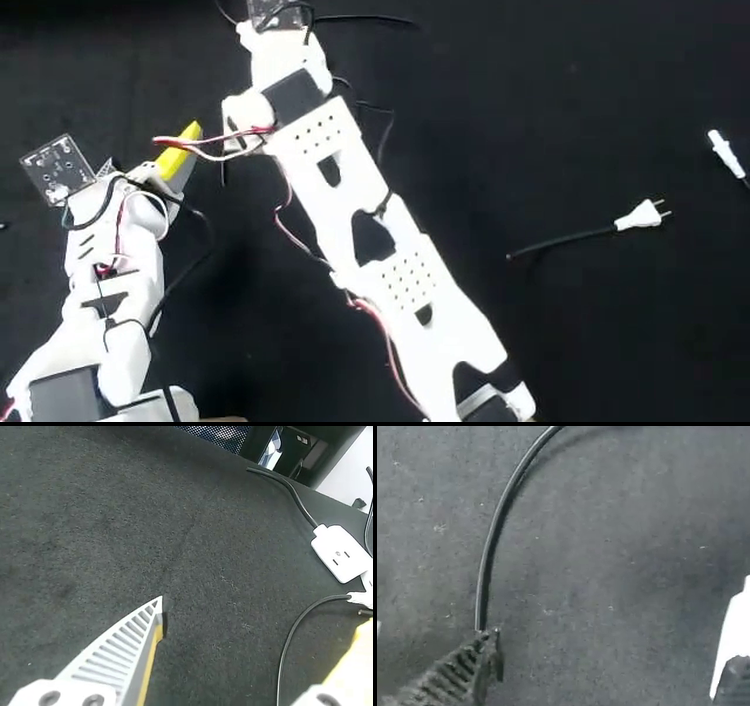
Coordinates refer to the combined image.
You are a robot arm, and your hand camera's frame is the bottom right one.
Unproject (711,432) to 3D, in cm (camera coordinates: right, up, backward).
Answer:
(6.3, 5.7, -16.8)

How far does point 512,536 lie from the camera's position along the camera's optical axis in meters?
0.184

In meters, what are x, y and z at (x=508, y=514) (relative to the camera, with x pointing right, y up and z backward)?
(-0.028, 0.026, -0.184)

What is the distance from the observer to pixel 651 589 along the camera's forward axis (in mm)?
176

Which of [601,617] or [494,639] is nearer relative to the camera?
[494,639]

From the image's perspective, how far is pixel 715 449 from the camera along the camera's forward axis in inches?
6.63

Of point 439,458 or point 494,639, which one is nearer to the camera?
point 494,639

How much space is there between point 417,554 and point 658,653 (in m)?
0.131

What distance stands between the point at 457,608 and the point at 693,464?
132 millimetres

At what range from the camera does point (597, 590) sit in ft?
0.590

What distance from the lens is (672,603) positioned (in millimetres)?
175

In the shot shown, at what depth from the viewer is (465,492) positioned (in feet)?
0.608

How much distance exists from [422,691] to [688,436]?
14.8 centimetres

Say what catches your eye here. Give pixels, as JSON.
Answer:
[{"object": "curved black cable", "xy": [507, 493]}]

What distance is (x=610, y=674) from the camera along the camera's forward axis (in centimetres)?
18.1

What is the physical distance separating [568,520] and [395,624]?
0.111 meters

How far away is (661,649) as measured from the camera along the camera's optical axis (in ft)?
0.581
